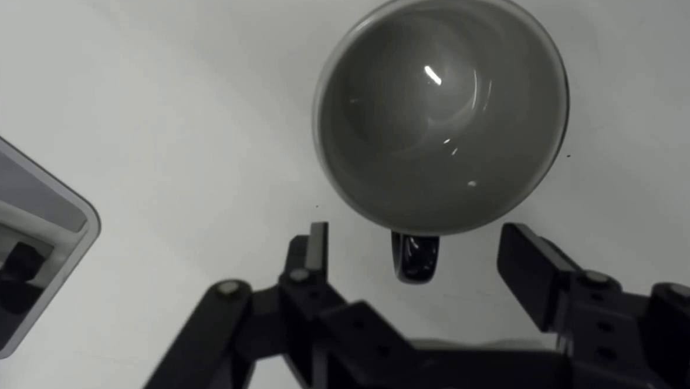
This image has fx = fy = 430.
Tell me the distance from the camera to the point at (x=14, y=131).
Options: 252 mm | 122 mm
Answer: 252 mm
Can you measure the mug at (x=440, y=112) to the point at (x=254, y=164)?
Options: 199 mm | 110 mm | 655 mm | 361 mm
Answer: 110 mm
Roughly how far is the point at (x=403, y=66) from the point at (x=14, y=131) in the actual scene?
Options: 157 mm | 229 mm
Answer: 229 mm
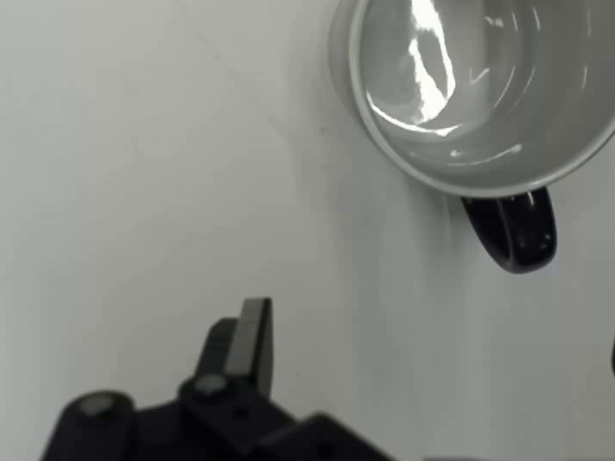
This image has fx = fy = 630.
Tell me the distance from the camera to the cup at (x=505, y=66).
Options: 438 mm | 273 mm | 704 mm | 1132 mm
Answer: 273 mm
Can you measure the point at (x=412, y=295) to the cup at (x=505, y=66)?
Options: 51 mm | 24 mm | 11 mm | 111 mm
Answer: 111 mm
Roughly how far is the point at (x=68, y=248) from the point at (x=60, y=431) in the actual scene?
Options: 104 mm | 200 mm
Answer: 200 mm
